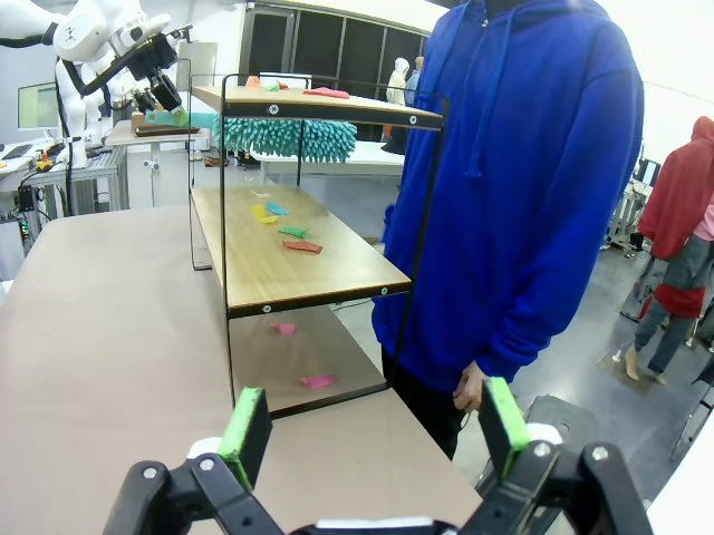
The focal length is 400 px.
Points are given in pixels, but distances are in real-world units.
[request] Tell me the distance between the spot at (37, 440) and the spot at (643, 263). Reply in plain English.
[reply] Best guess: 4.91 m.
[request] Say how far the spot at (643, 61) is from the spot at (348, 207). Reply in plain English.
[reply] Somewhere around 4.47 m.
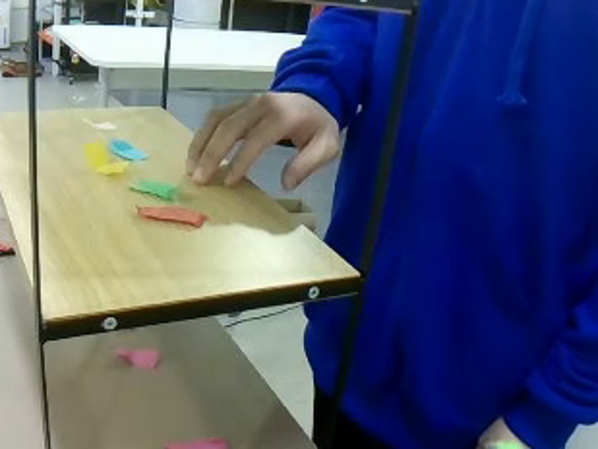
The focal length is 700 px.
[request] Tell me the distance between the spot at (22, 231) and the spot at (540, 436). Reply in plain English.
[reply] Best guess: 0.43 m.
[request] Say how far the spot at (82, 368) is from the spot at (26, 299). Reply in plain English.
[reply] Somewhere around 0.13 m.
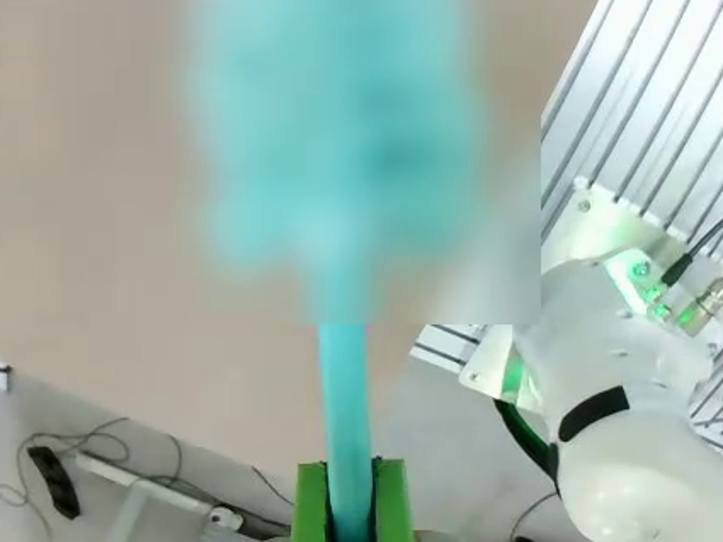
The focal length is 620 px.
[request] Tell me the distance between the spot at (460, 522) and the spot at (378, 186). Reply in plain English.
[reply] Best guess: 1.86 m.
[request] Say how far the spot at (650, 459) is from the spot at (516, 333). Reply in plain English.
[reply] Somewhere around 0.24 m.
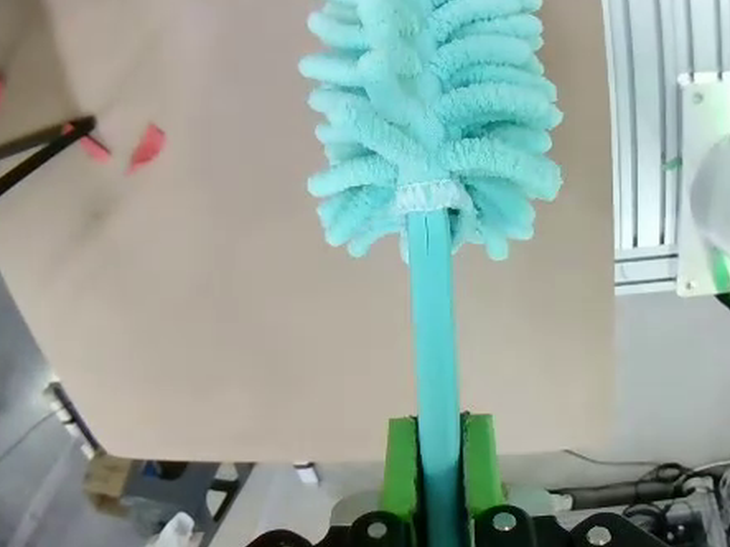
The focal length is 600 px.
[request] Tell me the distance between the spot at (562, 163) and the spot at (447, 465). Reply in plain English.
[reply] Best guess: 0.33 m.
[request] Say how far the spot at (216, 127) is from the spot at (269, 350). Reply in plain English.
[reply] Somewhere around 0.21 m.
